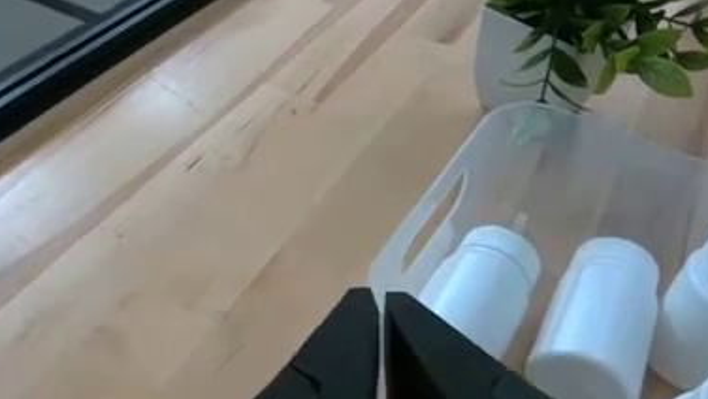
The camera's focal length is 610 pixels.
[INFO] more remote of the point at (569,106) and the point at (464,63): point at (464,63)
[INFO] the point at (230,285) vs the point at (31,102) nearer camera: point at (230,285)
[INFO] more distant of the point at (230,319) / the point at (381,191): point at (381,191)
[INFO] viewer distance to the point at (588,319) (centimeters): 23
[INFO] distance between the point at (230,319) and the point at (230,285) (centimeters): 2
